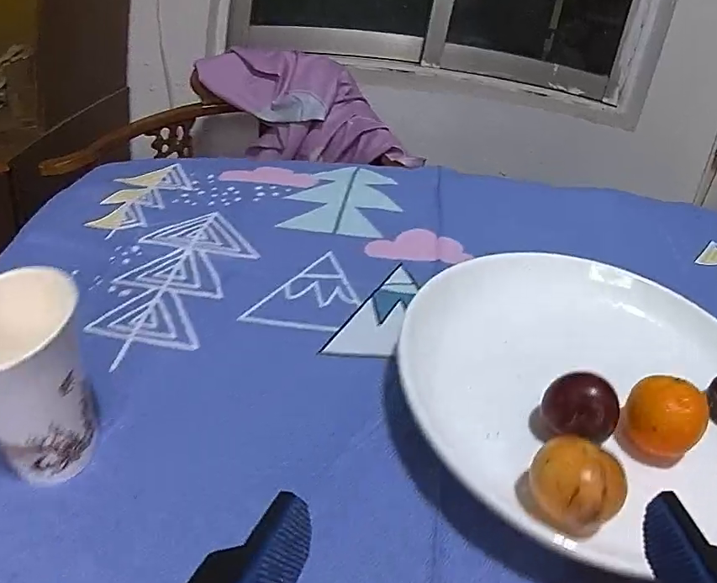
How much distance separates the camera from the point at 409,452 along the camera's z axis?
9.79 inches

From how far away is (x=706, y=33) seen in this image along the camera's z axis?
1.076 m

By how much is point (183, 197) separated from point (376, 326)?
0.257 m

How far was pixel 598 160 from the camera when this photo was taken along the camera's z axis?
1.330 m

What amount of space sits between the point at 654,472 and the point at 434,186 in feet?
1.159

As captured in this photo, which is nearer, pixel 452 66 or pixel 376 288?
pixel 376 288

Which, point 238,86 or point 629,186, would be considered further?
point 629,186

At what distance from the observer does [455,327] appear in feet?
1.000

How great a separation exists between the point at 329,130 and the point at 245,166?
49.6 centimetres

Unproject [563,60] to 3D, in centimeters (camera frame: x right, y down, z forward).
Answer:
(54.7, -69.0, 130.8)

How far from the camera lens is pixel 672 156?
1294 mm

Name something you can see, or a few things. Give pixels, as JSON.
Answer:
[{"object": "paper cup", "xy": [21, 376]}]

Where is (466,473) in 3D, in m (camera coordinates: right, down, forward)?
(0.042, 0.072, 0.194)

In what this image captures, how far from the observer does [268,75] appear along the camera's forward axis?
100.8cm

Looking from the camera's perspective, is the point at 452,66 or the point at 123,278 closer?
the point at 123,278

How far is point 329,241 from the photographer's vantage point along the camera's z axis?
0.414 m

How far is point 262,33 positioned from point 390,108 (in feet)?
1.437

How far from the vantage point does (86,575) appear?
0.178 metres
